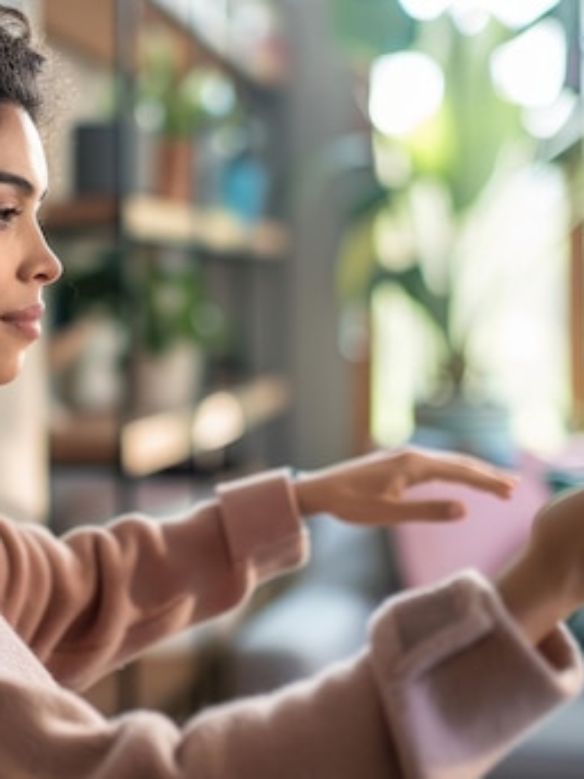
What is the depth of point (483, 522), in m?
2.316
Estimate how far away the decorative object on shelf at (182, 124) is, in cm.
265.0
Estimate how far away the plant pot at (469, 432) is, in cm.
270.1
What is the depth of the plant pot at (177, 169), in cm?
264.8
